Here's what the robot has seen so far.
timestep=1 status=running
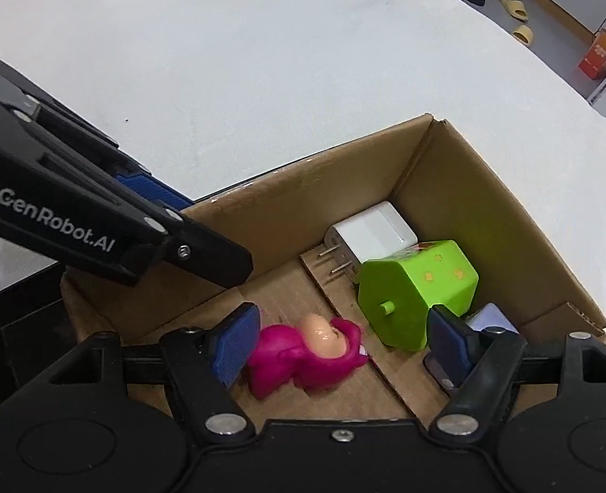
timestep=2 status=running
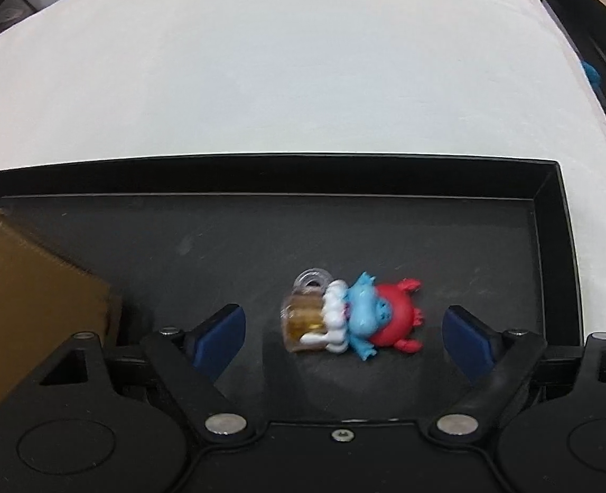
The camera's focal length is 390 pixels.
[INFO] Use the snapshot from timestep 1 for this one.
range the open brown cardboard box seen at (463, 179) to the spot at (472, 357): 13.6 centimetres.
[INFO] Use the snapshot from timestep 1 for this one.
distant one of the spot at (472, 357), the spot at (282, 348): The spot at (282, 348).
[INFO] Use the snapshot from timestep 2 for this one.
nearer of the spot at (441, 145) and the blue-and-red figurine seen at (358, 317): The blue-and-red figurine seen at (358, 317).
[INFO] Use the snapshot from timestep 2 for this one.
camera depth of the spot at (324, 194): 20.4 centimetres.
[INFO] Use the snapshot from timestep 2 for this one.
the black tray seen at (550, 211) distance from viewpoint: 15.8 centimetres.
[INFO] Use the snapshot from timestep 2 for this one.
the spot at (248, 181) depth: 20.4 centimetres.
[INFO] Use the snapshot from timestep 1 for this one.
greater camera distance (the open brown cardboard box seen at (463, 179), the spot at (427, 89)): The spot at (427, 89).
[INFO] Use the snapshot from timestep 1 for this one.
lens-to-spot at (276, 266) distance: 24.3 centimetres.
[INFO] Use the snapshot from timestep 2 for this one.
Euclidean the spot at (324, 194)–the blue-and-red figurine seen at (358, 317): 7.4 centimetres.
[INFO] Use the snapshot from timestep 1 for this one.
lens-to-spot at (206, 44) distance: 36.4 centimetres.
